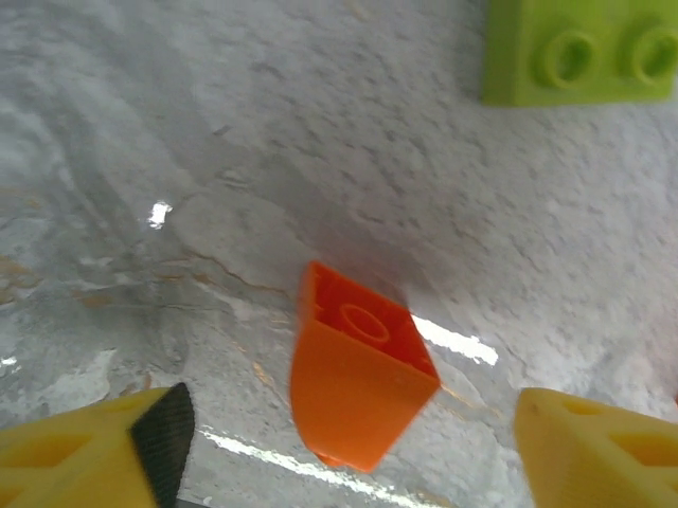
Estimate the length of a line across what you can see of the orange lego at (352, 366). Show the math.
Real span ≈ 4.1 cm
Edges: (309, 449), (387, 300)
Span in pixels = √((387 − 309)² + (449 − 300)²) = 168 px
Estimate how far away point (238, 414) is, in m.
0.123
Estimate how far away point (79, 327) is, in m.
0.109
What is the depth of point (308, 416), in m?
0.086
